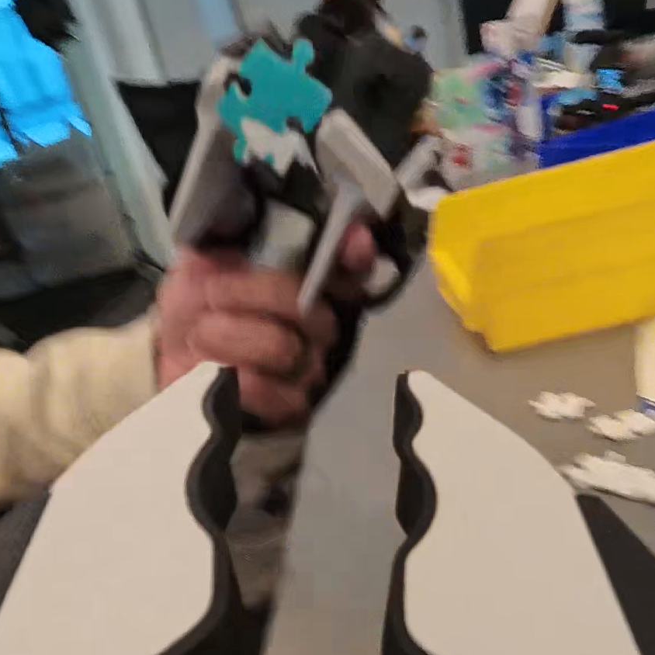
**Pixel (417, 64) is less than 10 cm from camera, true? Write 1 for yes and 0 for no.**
0

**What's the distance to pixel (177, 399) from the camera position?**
The depth is 11.3 cm.

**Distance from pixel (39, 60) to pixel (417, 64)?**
About 521.3 cm.

